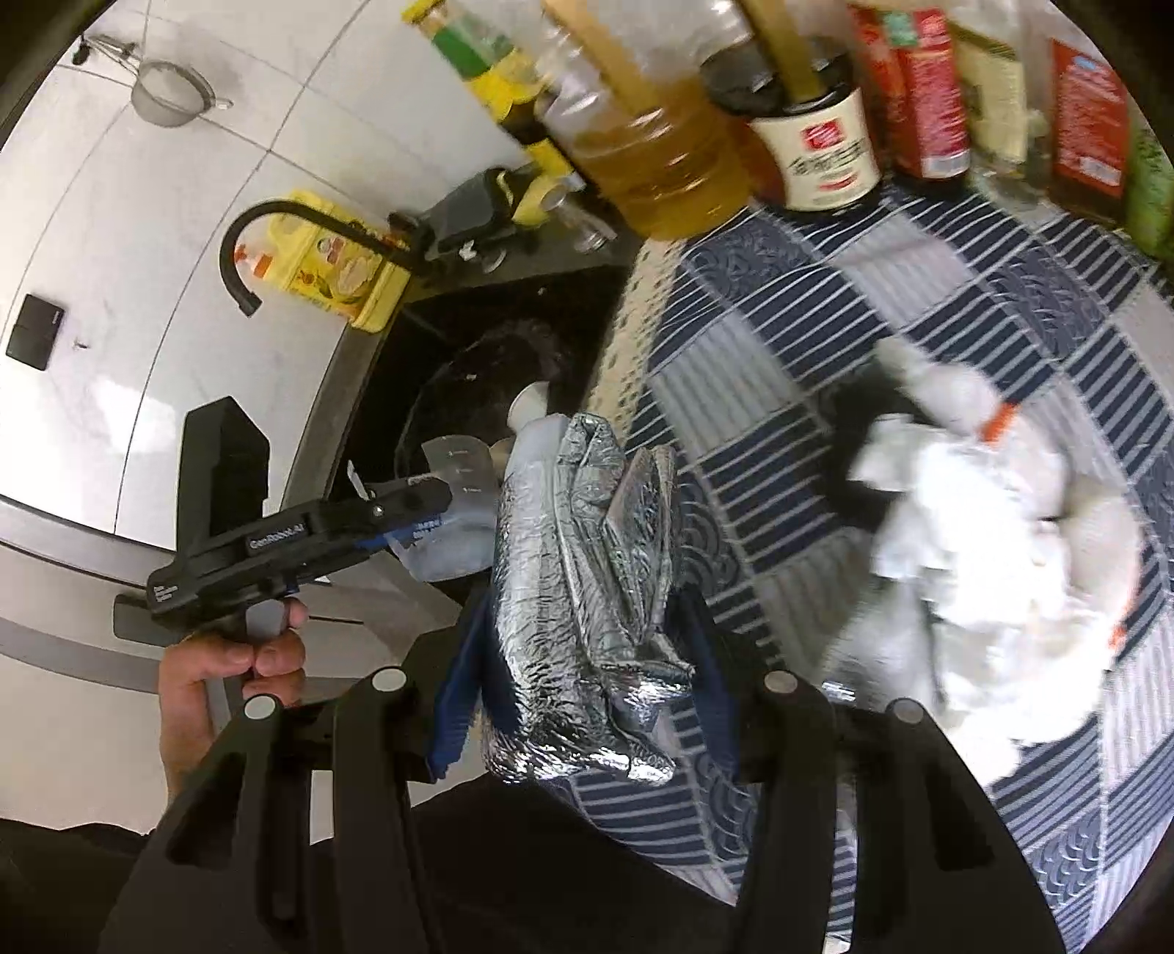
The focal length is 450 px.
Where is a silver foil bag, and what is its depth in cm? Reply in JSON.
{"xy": [585, 667], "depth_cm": 8.9}
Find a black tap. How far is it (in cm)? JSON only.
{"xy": [409, 256], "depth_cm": 50.0}
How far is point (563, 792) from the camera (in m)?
0.24
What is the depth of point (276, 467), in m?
0.57
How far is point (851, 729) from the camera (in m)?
0.06
